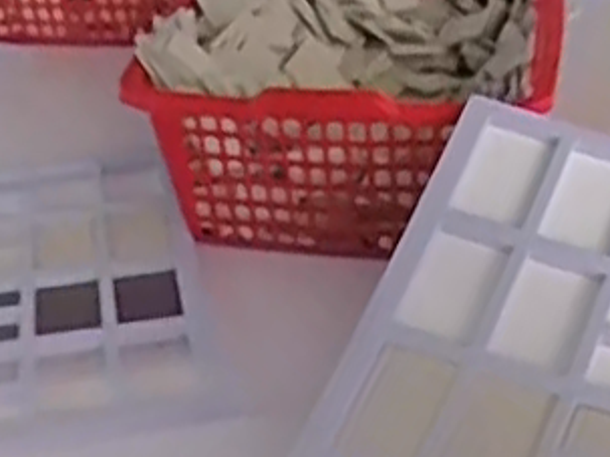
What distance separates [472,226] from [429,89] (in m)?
0.34

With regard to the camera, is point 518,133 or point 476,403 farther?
point 518,133

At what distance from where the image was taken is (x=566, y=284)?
0.80 m

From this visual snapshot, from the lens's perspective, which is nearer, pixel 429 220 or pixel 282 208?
pixel 429 220

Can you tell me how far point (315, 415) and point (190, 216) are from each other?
11.72 inches

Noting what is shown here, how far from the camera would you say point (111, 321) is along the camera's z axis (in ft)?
3.09

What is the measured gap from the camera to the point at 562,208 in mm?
870

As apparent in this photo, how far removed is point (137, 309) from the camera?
96.9 centimetres

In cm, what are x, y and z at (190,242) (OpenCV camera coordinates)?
(-9.8, 1.2, 103.4)

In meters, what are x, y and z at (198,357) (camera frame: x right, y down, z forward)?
(-0.081, 0.098, 0.914)

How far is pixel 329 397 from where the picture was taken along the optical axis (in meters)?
0.79

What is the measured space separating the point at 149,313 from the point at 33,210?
0.20 m

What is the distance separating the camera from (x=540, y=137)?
86.5cm

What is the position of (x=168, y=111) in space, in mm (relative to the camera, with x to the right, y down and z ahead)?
(-109, -93, 963)

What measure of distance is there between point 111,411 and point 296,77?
1.193 ft

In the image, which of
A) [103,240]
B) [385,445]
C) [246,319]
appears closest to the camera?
[385,445]

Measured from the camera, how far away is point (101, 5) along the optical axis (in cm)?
138.5

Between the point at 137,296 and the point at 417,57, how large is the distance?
1.202 ft

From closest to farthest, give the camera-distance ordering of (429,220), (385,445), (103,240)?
(385,445), (429,220), (103,240)

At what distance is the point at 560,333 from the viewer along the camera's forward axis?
770 mm

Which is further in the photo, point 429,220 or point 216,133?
point 216,133

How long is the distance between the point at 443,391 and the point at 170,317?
0.28 metres

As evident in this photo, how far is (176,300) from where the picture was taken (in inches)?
38.31
